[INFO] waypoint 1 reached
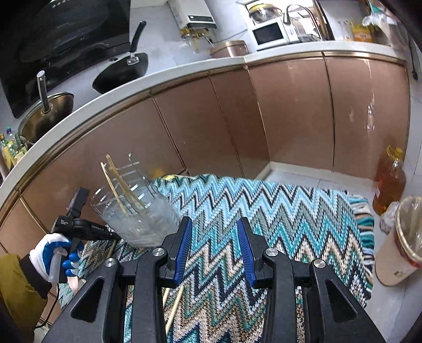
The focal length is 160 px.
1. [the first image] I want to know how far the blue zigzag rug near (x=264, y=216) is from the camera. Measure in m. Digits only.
0.266
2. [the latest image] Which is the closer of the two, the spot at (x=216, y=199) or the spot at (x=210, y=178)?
spot at (x=216, y=199)
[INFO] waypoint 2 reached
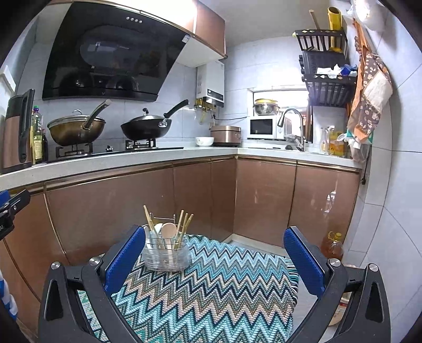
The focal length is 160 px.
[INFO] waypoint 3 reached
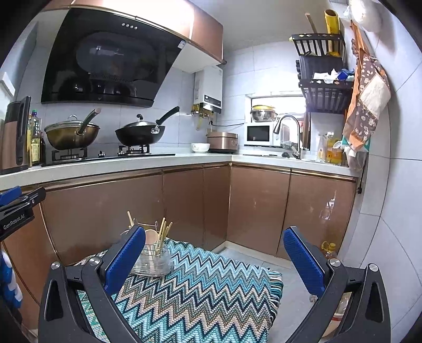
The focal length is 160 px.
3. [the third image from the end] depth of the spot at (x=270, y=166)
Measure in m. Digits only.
1.095
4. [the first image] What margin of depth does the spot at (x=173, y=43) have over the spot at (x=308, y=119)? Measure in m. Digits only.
0.230
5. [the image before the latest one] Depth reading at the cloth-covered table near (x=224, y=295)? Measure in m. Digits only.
0.341
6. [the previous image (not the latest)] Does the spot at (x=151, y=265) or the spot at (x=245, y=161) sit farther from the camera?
spot at (x=245, y=161)
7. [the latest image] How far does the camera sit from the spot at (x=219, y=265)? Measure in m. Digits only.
0.497
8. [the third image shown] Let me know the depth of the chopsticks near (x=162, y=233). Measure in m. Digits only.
0.406
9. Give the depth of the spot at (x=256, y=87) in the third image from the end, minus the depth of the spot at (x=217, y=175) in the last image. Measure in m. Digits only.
-0.287
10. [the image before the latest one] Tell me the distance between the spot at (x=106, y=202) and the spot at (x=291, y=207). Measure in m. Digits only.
1.057
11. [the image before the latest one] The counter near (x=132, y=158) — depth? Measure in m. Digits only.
0.547
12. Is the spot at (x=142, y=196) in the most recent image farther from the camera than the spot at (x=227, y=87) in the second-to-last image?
no
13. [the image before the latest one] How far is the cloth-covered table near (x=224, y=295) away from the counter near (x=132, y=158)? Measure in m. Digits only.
0.542
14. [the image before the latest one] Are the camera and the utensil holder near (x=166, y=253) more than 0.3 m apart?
yes
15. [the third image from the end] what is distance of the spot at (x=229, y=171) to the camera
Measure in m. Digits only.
0.804
